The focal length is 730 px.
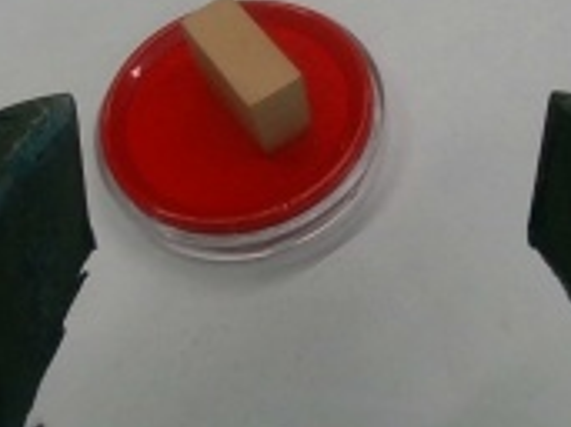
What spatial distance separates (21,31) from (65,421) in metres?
0.139

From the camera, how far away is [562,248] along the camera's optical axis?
0.107 meters

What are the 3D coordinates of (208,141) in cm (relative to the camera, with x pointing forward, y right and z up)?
(19.8, -2.1, 2.0)

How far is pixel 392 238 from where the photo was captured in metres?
0.190

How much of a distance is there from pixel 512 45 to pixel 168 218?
11.2 cm

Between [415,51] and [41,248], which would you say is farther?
[415,51]

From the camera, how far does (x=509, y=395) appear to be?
0.548ft

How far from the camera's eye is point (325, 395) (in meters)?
0.174

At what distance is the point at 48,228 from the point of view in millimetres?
96

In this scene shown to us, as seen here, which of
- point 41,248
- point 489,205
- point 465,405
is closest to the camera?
point 41,248

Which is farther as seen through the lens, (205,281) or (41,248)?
(205,281)

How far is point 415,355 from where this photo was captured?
17.5 centimetres

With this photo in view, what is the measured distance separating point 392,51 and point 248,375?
106 mm

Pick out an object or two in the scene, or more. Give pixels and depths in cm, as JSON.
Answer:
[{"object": "red dish", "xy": [178, 145], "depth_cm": 19.9}]

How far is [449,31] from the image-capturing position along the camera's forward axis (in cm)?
21.9

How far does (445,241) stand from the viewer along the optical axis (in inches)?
7.37

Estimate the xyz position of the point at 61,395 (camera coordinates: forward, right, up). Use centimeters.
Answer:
(18.4, -5.7, -4.6)

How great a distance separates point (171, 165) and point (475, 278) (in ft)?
0.277
